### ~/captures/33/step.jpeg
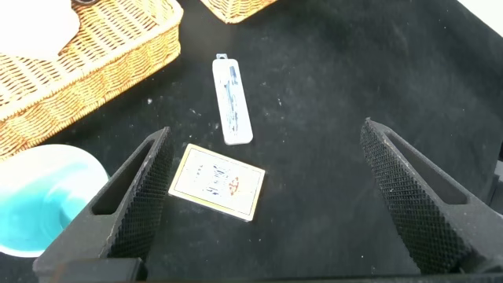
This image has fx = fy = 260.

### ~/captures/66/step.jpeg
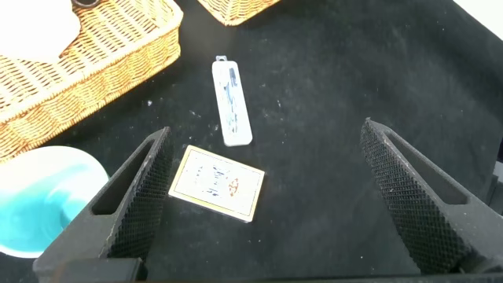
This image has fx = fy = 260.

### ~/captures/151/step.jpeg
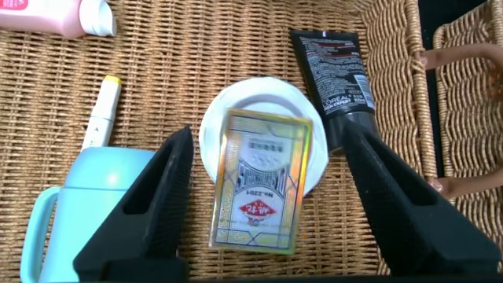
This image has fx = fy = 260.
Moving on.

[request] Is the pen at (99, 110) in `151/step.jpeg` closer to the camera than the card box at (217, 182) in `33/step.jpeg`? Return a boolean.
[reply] True
